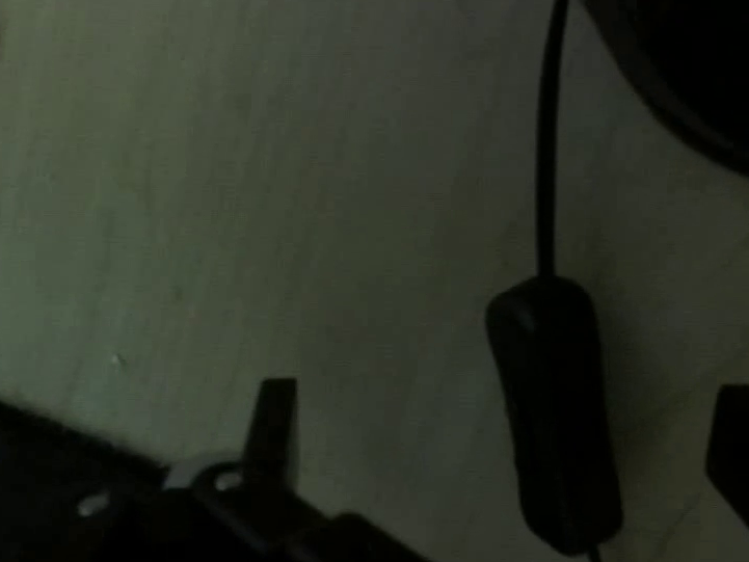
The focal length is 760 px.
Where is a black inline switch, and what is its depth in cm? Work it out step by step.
Location: (540, 314)
Endpoints: (532, 278), (585, 553)
Size in the image = √((585 − 532)² + (553 − 278)²) = 280 px
Actual size ≈ 5.9 cm
Depth = focal length × actual size ÷ size in the image = 760 × 5.9 ÷ 280 = 16.0 cm
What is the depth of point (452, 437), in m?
0.174
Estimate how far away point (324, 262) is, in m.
0.160
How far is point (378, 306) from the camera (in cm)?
16.3
